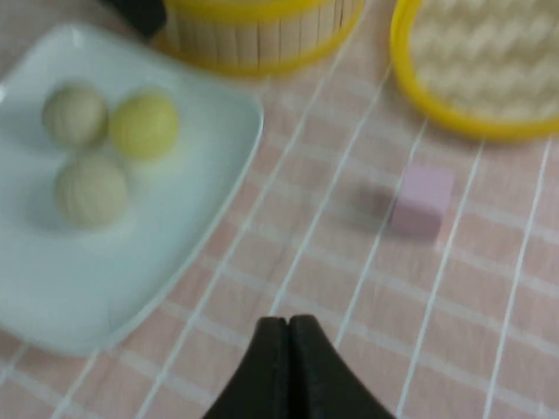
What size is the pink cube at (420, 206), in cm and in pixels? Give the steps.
Actual span ≈ 5.1 cm
Edges: (413, 235), (432, 167)
Span in the image = √((432 - 413)² + (235 - 167)²) = 71 px
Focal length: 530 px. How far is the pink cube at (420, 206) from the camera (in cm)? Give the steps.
Depth = focal length × actual span / span in the image = 530 × 5.1 / 71 = 38.1 cm
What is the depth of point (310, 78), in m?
0.485
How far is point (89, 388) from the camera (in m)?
0.340
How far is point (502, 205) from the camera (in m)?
0.404
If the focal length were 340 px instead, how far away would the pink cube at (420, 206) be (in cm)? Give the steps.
Depth = focal length × actual span / span in the image = 340 × 5.1 / 71 = 24.4 cm
